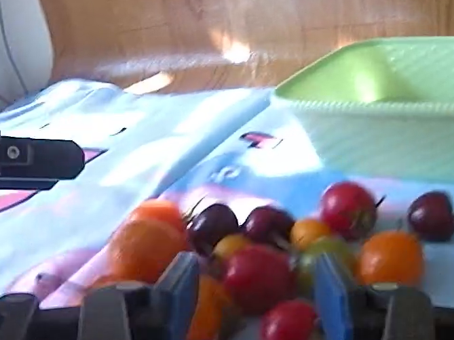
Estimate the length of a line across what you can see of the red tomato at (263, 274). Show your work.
Actual span ≈ 3.0 cm
Edges: (229, 294), (289, 259)
Span in pixels = √((289 − 229)² + (294 − 259)²) = 69 px
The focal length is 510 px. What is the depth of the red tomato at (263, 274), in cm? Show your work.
Distance from the camera = focal length × actual span ÷ span in pixels = 510 × 3.0 ÷ 69 = 22.2 cm
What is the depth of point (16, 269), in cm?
28.8
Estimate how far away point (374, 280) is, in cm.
20.2
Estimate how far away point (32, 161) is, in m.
0.196
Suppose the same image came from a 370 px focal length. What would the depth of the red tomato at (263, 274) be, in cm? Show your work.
Distance from the camera = focal length × actual span ÷ span in pixels = 370 × 3.0 ÷ 69 = 16.1 cm
